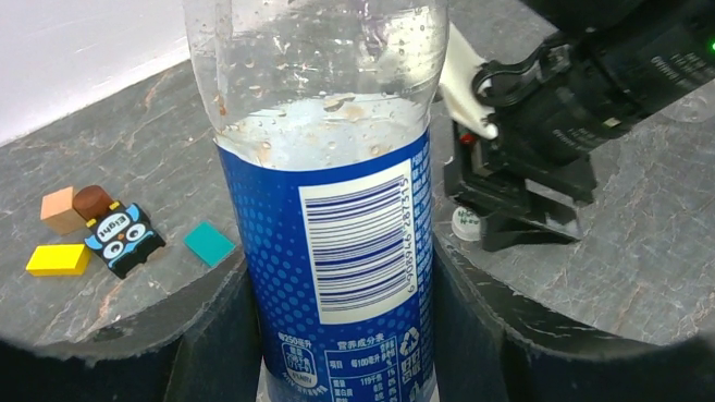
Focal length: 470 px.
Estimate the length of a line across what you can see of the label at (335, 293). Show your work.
Physical span ≈ 4.0 cm
Edge pixels: (257, 299), (430, 286)
Span in pixels = √((430 − 257)² + (299 − 286)²) = 173 px
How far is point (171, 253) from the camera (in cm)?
41.6
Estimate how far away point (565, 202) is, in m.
0.368
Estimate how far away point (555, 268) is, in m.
0.350
